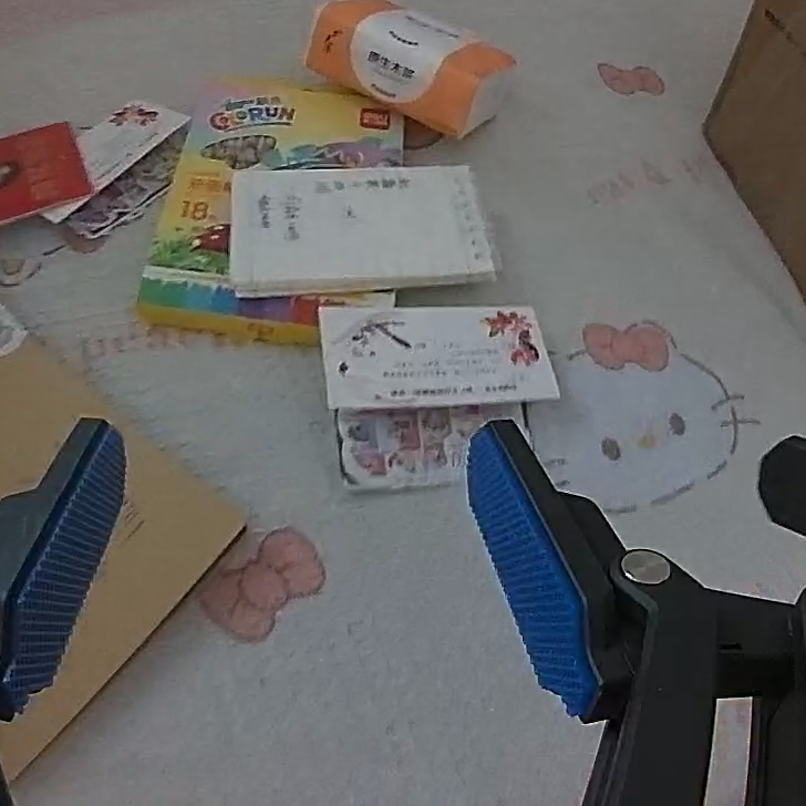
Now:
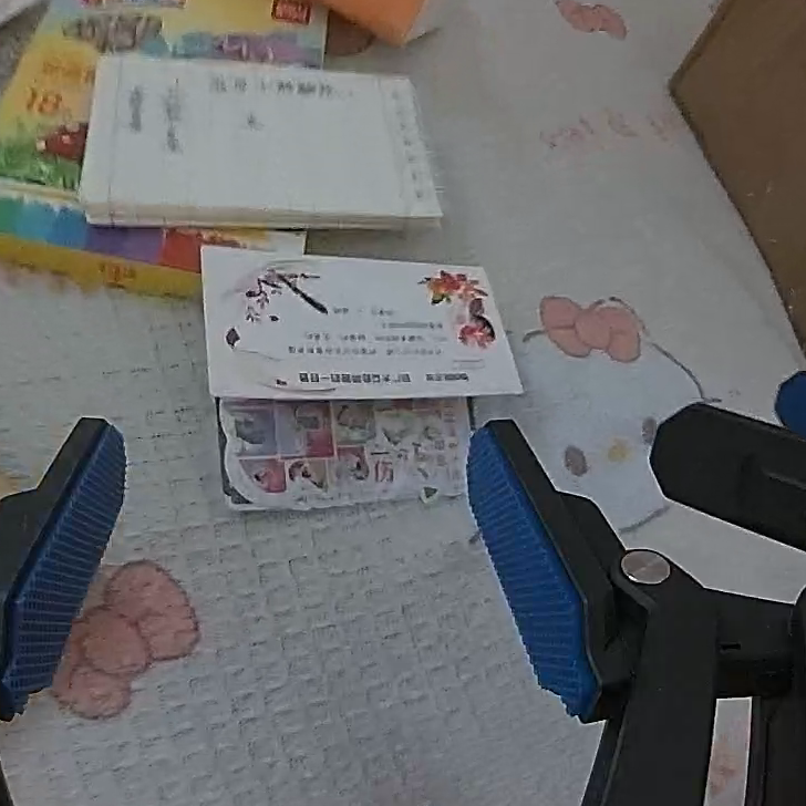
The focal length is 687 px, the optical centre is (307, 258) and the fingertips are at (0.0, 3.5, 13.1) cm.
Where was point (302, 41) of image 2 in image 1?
[385, 143]
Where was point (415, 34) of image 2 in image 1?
[471, 128]
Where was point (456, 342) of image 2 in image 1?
[508, 362]
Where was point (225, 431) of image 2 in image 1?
[342, 434]
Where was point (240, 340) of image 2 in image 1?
[349, 370]
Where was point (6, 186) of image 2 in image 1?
[174, 274]
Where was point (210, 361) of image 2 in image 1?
[328, 386]
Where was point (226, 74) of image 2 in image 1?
[327, 178]
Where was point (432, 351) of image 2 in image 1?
[489, 370]
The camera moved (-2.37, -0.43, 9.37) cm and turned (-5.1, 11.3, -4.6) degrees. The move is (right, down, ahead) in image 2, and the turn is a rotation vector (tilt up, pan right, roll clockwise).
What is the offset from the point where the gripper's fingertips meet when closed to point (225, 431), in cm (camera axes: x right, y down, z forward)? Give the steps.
In image 1: (342, 434)
Lens distortion: small
Without the rotation = (342, 434) rotated by (5.1, -11.3, 4.6) degrees = (195, 368)
Parallax in y = 368 - 431 = -63 px
Pixels from centre = 368 - 258 = 110 px
Depth = (focal length · move down - pixels from centre · move ahead) / parallax = (687 · (-0.43) - 110 · 9.37) / (-63) = (-295.41 - 1030.7) / (-63) = -1326.11 / (-63) = 21.0 cm
Right of the camera = (x - centre x) · depth / focal length = (225 - 307) · 21.0 / 687 = -2.5 cm
Down from the camera = (y - centre y) · depth / focal length = (431 - 258) · 21.0 / 687 = 5.3 cm
From the fingertips = (right, down, depth) - fingertips = (-2.5, 5.3, 21.0) - (0.0, 3.5, 13.1) = (-2.5, 1.8, 7.9) cm
Would closing now pinch that exact spot? no
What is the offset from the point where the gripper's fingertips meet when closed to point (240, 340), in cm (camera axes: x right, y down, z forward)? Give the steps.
In image 1: (349, 370)
Lens distortion: small
Without the rotation = (349, 370) rotated by (5.1, -11.3, 4.6) degrees = (207, 306)
Parallax in y = 306 - 340 = -34 px
Pixels from centre = 306 - 258 = 48 px
Depth = (focal length · move down - pixels from centre · move ahead) / parallax = (687 · (-0.43) - 48 · 9.37) / (-34) = (-295.41 - 449.76) / (-34) = -745.17 / (-34) = 21.9 cm
Right of the camera = (x - centre x) · depth / focal length = (240 - 307) · 21.9 / 687 = -2.1 cm
Down from the camera = (y - centre y) · depth / focal length = (340 - 258) · 21.9 / 687 = 2.6 cm
From the fingertips = (right, down, depth) - fingertips = (-2.1, 2.6, 21.9) - (0.0, 3.5, 13.1) = (-2.1, -0.9, 8.8) cm
Would closing now pinch that exact spot? no
